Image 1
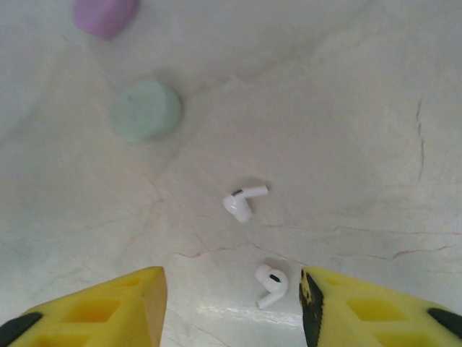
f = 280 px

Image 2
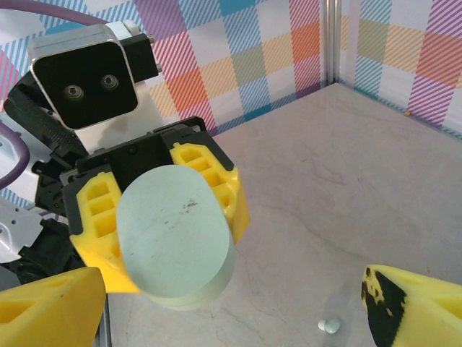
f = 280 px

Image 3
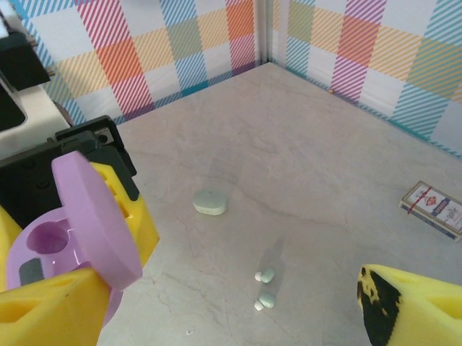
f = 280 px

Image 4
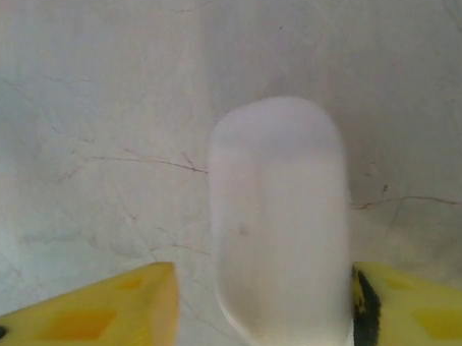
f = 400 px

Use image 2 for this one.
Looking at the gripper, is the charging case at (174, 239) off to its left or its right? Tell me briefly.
Left, as far as I can tell.
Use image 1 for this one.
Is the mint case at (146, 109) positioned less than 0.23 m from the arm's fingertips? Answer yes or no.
Yes
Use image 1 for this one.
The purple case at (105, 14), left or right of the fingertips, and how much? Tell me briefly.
Roughly 0.102 m to the left.
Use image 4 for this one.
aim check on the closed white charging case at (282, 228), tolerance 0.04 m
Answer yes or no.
Yes
